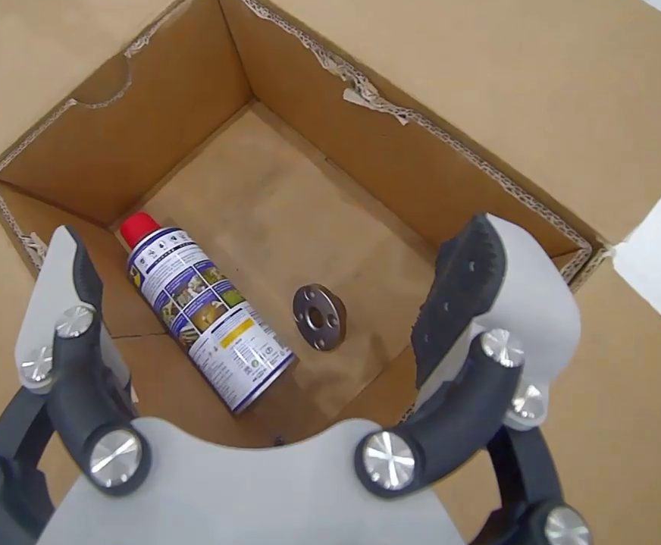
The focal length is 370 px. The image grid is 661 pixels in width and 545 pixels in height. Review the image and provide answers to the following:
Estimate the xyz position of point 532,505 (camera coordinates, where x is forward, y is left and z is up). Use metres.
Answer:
(0.078, -0.038, -0.044)

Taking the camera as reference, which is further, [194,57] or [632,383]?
[194,57]

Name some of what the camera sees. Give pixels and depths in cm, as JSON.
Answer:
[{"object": "spray can", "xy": [209, 319], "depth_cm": 28.3}, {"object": "small round metal flange", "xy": [318, 317], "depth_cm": 31.8}, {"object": "open cardboard box", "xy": [463, 36], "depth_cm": 20.0}]

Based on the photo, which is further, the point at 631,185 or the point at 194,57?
the point at 194,57

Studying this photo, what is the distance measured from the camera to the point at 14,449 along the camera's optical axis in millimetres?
69

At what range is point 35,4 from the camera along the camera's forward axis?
20.4cm

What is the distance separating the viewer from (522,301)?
8.3cm

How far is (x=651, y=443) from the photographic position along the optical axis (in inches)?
7.25

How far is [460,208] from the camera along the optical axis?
25.5 cm

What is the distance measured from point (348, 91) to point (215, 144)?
0.204m

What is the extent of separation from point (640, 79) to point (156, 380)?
33.1 cm

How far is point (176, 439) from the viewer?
0.208 ft

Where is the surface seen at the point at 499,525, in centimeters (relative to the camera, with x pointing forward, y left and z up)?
(8.1, -3.3, -5.0)

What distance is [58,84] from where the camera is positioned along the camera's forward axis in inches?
8.42

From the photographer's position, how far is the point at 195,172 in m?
0.366

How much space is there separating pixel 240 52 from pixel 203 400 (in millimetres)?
301

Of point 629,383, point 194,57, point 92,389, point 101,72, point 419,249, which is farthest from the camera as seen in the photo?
point 419,249

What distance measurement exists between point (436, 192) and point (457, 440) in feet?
0.709
